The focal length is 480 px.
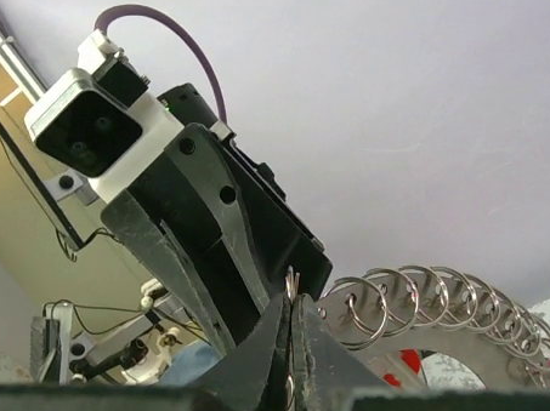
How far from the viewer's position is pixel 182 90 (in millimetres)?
325

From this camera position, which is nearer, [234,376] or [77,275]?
[234,376]

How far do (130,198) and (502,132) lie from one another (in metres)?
0.677

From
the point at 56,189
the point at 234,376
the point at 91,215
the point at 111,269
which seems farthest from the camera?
the point at 111,269

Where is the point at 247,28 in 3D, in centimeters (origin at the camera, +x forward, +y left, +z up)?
(75.6, 4.2, 27.2)

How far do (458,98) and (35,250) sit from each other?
2.471 metres

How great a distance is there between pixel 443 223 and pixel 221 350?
2.228 feet

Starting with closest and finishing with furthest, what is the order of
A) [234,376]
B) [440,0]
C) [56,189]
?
[234,376] → [440,0] → [56,189]

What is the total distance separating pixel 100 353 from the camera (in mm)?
872

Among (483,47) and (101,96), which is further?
(483,47)

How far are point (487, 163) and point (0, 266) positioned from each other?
2681 mm

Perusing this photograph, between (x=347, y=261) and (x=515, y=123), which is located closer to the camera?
(x=515, y=123)

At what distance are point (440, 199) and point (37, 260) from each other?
2431 mm

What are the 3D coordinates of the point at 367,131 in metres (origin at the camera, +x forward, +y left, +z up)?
(0.772, -0.149, 0.118)

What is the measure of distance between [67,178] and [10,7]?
0.281 m

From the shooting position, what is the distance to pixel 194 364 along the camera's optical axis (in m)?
1.113

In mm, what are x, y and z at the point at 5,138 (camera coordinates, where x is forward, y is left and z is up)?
(661, 363, 89)

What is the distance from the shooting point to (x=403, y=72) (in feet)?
2.429

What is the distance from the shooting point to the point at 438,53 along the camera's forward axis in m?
0.727

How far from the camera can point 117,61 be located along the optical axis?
0.746 feet

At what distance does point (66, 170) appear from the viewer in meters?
0.813

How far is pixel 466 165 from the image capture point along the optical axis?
0.764 meters

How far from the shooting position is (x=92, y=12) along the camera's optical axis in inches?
30.79
